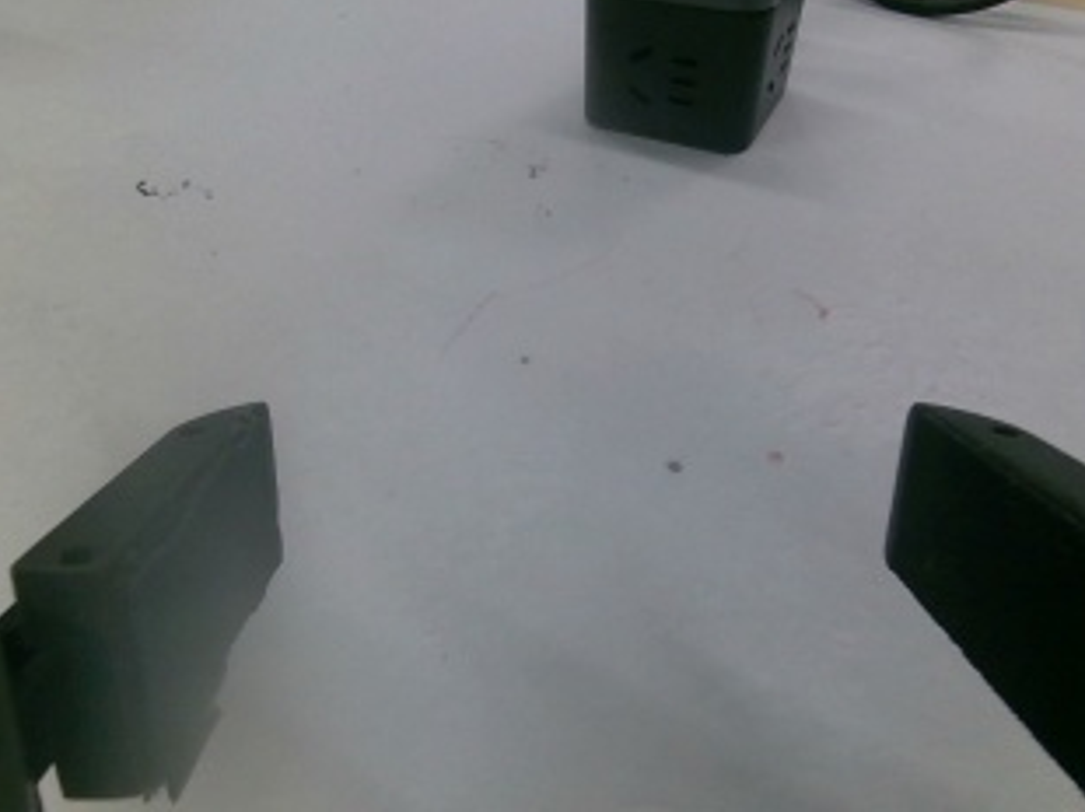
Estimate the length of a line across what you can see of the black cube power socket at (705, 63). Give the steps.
Actual size ≈ 6.5 cm
Endpoints: (586, 63), (789, 63)
Apparent size = 789 - 586 = 203 px
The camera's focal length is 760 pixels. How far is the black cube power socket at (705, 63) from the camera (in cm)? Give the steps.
Depth = focal length × actual size / apparent size = 760 × 6.5 / 203 = 24.3 cm
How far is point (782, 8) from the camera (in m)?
0.223
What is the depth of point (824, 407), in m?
0.170
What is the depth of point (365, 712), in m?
0.131
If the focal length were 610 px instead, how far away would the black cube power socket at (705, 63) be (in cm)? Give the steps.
Depth = focal length × actual size / apparent size = 610 × 6.5 / 203 = 19.5 cm
